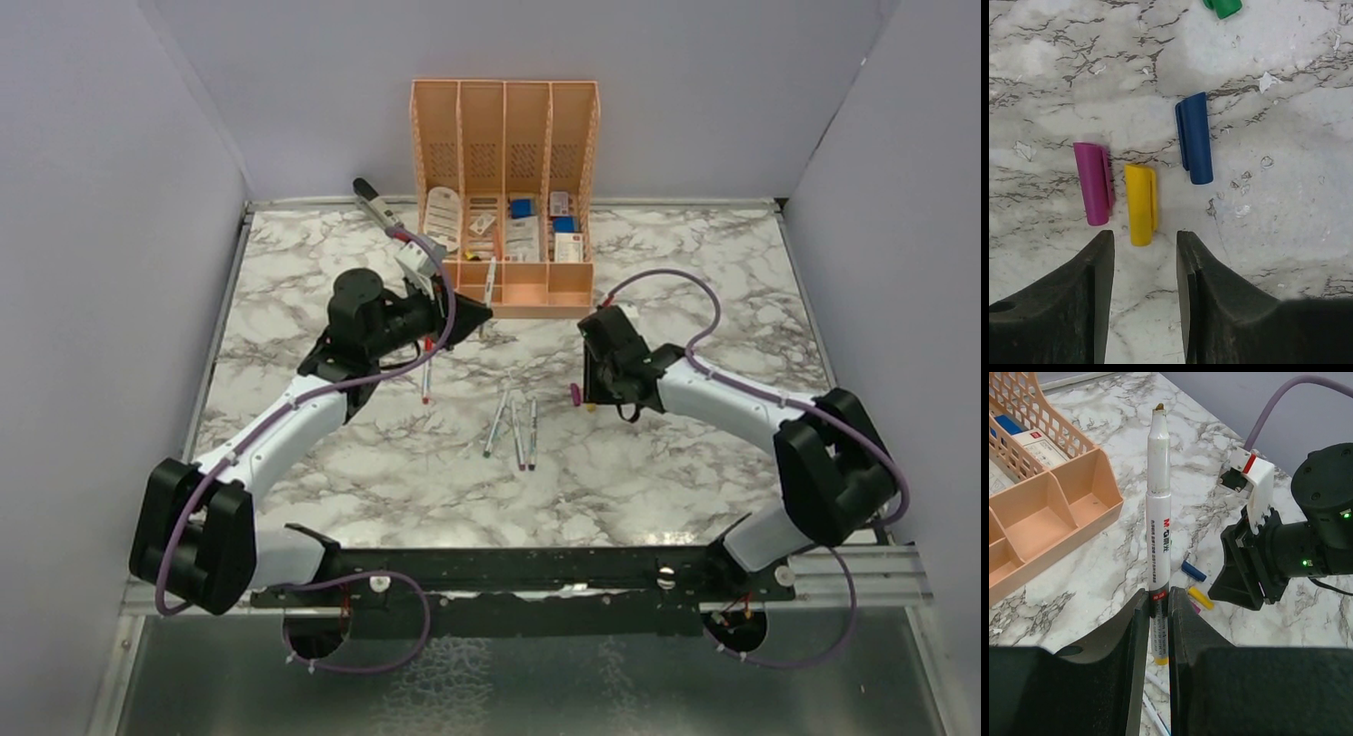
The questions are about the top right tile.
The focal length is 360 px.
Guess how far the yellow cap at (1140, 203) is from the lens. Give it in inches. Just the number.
6.9
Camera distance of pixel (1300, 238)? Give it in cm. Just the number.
18.5
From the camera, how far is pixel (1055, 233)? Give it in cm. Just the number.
18.9
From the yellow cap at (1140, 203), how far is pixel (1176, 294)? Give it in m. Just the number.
0.058
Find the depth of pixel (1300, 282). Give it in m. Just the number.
0.191
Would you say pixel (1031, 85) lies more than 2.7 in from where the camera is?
yes
